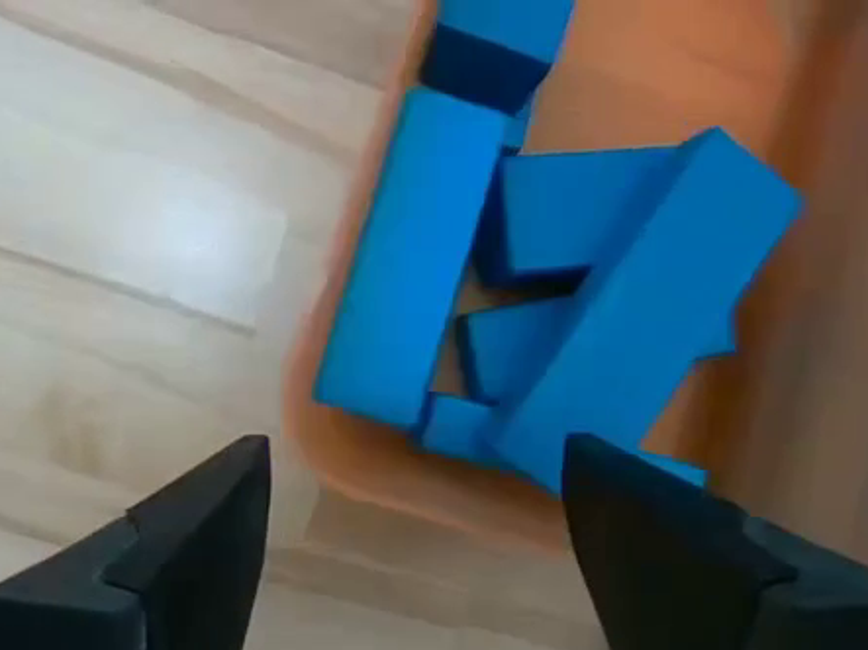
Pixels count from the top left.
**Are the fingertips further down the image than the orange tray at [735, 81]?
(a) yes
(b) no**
a

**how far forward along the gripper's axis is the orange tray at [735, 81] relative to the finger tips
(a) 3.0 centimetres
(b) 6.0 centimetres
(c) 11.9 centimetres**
c

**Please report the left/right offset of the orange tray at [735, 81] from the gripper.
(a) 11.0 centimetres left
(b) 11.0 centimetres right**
b

